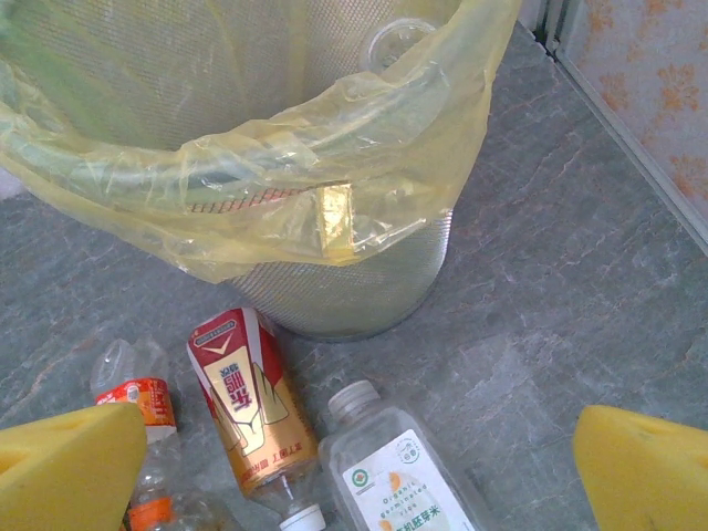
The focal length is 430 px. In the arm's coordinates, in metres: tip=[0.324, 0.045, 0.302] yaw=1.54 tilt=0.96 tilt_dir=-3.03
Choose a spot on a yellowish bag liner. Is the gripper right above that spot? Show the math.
Yellowish bag liner: pixel (332, 177)
Spot straight below the gripper: (427, 469)
Gap right in the image: about -0.014 m
Gap up in the image: about 0.085 m
Image right, in the arm's axes = (cos(yaw), sin(yaw)) = (cos(1.54), sin(1.54)) = (0.031, 1.000)
Image up, in the arm's axes = (-sin(yaw), cos(yaw)) = (-1.000, 0.031)
Move = gap right * image right + gap up * image up = -0.014 * (0.031, 1.000) + 0.085 * (-1.000, 0.031) = (-0.085, -0.011) m
Target = tip + move = (0.324, 0.045) + (-0.085, -0.011) = (0.239, 0.034) m
Length of the move = sqrt((-0.085)^2 + (-0.011)^2) = 0.086 m
Lined up (within 0.02 m)? 0.086 >= 0.02, so no
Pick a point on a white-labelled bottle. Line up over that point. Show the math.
White-labelled bottle: pixel (404, 481)
Spot straight below the gripper: (427, 469)
Gap right in the image: about -0.017 m
Gap up in the image: about -0.008 m
Image right, in the arm's axes = (cos(yaw), sin(yaw)) = (cos(1.54), sin(1.54)) = (0.031, 1.000)
Image up, in the arm's axes = (-sin(yaw), cos(yaw)) = (-1.000, 0.031)
Move = gap right * image right + gap up * image up = -0.017 * (0.031, 1.000) + (-0.008) * (-1.000, 0.031) = (0.007, -0.017) m
Target = tip + move = (0.324, 0.045) + (0.007, -0.017) = (0.331, 0.028) m
Length of the move = sqrt(0.007^2 + (-0.017)^2) = 0.018 m
Lined up before the move (within 0.02 m)? 0.018 < 0.02, so yes
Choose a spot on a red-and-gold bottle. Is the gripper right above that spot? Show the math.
Red-and-gold bottle: pixel (243, 404)
Spot straight below the gripper: (427, 469)
Gap right in the image: about -0.134 m
Gap up in the image: about 0.045 m
Image right, in the arm's axes = (cos(yaw), sin(yaw)) = (cos(1.54), sin(1.54)) = (0.031, 1.000)
Image up, in the arm's axes = (-sin(yaw), cos(yaw)) = (-1.000, 0.031)
Move = gap right * image right + gap up * image up = -0.134 * (0.031, 1.000) + 0.045 * (-1.000, 0.031) = (-0.049, -0.133) m
Target = tip + move = (0.324, 0.045) + (-0.049, -0.133) = (0.275, -0.088) m
Length of the move = sqrt((-0.049)^2 + (-0.133)^2) = 0.142 m
Lined up (within 0.02 m)? 0.142 >= 0.02, so no
